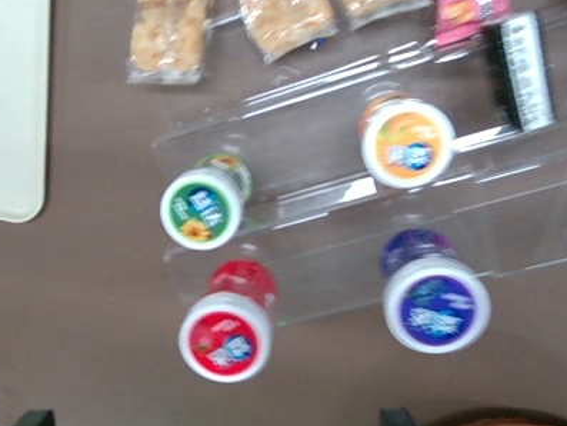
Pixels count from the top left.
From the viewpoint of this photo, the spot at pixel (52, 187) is 56.1 centimetres away.
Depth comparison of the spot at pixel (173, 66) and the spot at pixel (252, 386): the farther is the spot at pixel (252, 386).
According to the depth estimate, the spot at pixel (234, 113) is 52.4 centimetres from the camera.
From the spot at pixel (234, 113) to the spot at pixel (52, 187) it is 20.9 centimetres.
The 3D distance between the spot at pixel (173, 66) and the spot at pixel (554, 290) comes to 41.7 centimetres.
